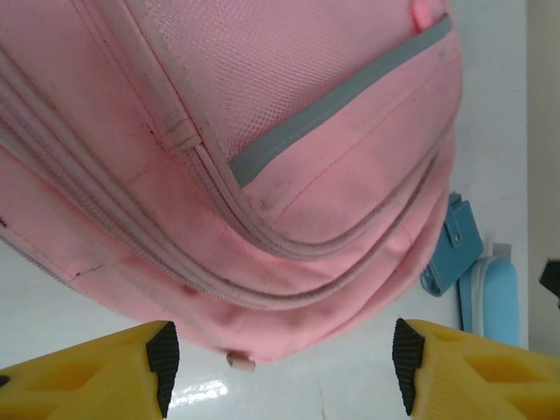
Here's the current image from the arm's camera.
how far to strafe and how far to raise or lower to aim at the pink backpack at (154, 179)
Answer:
Left: 4.7 cm and up: 2.8 cm
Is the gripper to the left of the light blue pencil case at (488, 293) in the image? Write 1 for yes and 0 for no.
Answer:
1
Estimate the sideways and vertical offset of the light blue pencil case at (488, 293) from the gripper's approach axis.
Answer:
Right: 22.1 cm and down: 17.5 cm
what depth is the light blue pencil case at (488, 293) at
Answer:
About 36.9 cm
